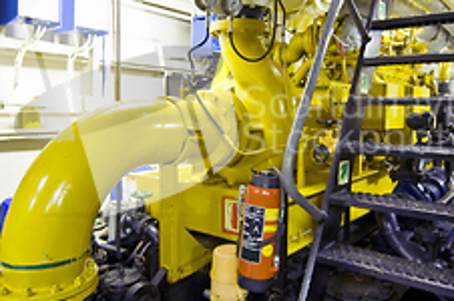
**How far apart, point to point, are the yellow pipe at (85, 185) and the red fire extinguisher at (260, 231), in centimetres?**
61.7 cm

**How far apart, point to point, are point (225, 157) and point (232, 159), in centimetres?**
3.3 cm

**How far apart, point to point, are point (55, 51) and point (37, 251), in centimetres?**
251.8 cm

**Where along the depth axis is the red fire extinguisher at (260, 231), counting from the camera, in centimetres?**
174.8 cm

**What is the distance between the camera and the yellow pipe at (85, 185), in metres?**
1.686 m

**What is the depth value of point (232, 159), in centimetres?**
235.5 cm

